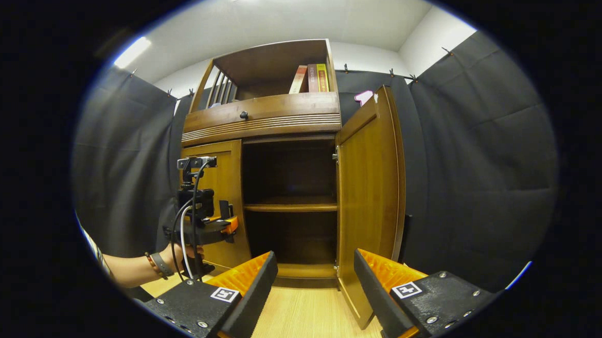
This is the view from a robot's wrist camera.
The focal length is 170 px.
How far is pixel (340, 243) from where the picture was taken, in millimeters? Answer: 394 millimeters
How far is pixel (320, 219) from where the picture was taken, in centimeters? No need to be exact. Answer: 79 centimeters
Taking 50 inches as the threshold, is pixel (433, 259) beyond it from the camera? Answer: No
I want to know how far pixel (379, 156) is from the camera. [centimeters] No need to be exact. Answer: 18 centimeters
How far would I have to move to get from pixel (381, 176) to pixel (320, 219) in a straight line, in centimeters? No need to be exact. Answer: 67 centimeters
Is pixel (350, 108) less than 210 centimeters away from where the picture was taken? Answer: Yes
